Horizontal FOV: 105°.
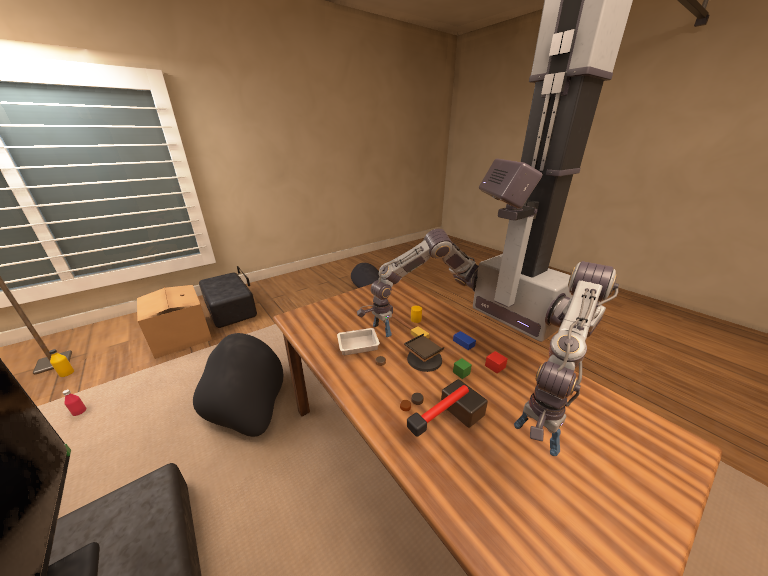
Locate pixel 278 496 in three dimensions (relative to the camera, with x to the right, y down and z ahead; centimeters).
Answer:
(-51.8, 102.3, 145.6)

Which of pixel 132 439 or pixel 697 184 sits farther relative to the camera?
pixel 697 184

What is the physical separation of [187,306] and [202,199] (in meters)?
1.277

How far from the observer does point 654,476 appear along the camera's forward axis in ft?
2.729

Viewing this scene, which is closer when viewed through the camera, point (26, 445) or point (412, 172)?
point (26, 445)

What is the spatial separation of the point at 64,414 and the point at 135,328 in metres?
1.028

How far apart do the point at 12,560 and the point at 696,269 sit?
457.4cm

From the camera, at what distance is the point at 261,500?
4.726 ft

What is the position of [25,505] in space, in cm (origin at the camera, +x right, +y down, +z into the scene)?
(-92.4, 56.1, 76.5)

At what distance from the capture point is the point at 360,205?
4233 millimetres

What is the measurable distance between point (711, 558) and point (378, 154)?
438.1 cm

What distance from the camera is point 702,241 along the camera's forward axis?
2826 millimetres

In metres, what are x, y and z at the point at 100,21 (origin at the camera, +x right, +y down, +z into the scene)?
(-2.158, -2.028, 2.259)

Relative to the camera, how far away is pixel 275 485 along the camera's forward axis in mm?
1502

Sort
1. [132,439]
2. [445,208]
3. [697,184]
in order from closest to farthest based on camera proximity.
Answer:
[132,439], [697,184], [445,208]

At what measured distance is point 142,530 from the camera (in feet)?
3.823

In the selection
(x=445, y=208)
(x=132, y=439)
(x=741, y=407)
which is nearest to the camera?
(x=132, y=439)

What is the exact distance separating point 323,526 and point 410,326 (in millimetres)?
984

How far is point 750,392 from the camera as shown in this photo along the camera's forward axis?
6.739 feet

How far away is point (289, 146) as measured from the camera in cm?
338.4

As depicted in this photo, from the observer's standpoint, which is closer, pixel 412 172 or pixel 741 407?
pixel 741 407

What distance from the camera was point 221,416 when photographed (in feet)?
5.289

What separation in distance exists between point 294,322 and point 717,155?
380.1 cm
